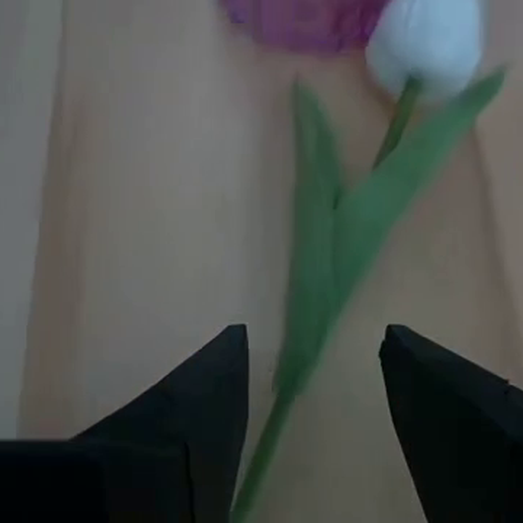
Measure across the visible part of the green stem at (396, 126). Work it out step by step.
Actual span ≈ 2.8 cm
Endpoints: (381, 162), (417, 78)
Span in the image = √((417 - 381)² + (162 - 78)²) = 91 px
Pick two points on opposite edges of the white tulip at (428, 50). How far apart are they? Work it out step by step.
Actual span ≈ 3.4 cm
Endpoints: (366, 50), (481, 50)
Span in the image = 481 - 366 = 115 px
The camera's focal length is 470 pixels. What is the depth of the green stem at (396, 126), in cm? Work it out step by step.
Distance = focal length · actual span / span in the image = 470 · 2.8 / 91 = 14.5 cm
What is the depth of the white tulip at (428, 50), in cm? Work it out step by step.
Distance = focal length · actual span / span in the image = 470 · 3.4 / 115 = 13.9 cm
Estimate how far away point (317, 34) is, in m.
0.156
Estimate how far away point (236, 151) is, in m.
0.147
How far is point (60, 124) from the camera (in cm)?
14.7
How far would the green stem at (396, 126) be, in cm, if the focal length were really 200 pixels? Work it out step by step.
Distance = focal length · actual span / span in the image = 200 · 2.8 / 91 = 6.2 cm
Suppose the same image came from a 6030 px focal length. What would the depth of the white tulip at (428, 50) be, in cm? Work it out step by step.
Distance = focal length · actual span / span in the image = 6030 · 3.4 / 115 = 178.3 cm
